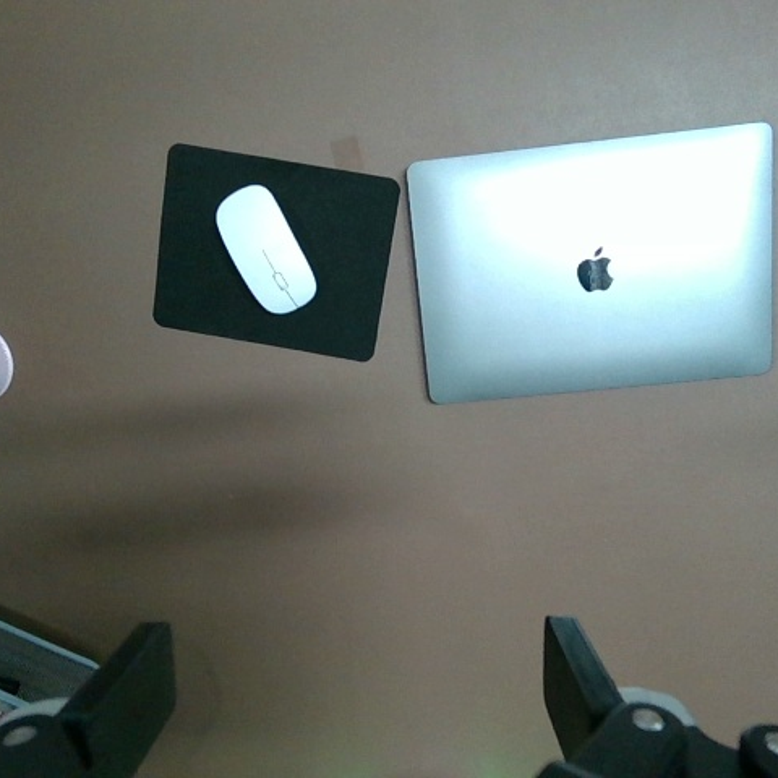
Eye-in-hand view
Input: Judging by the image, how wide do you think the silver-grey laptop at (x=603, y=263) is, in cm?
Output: 20.9 cm
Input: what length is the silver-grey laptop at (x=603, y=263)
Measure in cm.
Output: 30.0 cm
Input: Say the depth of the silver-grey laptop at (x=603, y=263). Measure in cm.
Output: 53.8 cm
